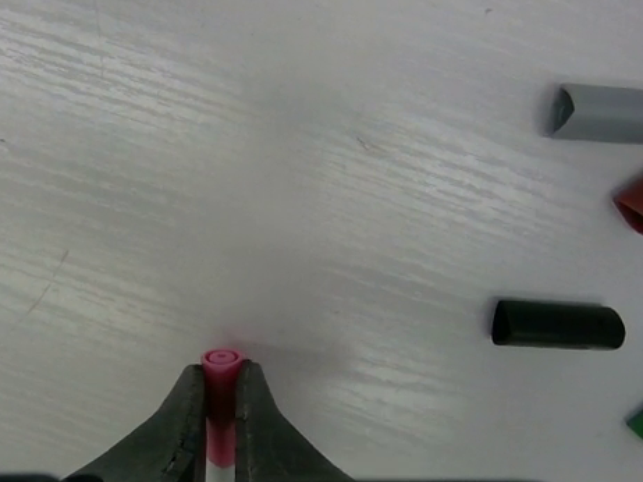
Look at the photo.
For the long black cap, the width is 1.2 centimeters.
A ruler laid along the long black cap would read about 3.4 centimeters.
